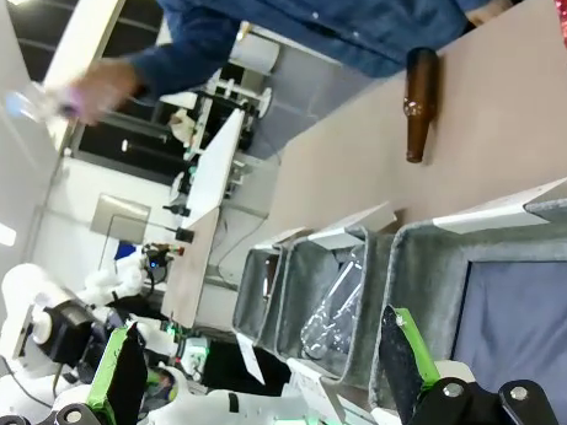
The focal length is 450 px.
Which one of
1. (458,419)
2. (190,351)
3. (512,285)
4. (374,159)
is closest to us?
(458,419)

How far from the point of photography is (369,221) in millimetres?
632

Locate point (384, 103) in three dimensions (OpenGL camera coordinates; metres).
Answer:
(0.179, 0.190, -0.762)

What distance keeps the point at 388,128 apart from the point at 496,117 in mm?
251

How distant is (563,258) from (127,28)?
5428 mm

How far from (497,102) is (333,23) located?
309 millimetres

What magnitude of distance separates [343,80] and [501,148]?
250.3 cm

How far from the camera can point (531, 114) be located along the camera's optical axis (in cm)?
45.1

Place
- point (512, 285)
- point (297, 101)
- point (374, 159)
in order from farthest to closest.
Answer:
1. point (297, 101)
2. point (374, 159)
3. point (512, 285)

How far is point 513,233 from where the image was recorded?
0.427 metres

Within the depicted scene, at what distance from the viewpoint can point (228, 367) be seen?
187.8 cm

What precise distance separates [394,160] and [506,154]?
23.7 cm

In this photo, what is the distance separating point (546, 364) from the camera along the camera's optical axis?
1.227 ft

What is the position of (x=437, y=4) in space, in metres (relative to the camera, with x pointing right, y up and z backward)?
(0.244, 0.321, -0.618)

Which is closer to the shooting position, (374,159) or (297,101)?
(374,159)

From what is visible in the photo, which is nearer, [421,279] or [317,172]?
[421,279]

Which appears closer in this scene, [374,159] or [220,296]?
[374,159]

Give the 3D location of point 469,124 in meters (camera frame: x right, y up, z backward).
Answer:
(0.249, 0.117, -0.559)

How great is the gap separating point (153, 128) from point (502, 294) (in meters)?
5.474

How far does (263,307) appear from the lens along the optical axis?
3.277ft

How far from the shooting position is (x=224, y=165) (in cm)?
196.7

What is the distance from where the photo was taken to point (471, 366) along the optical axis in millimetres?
465

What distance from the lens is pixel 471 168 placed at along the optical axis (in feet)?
1.783
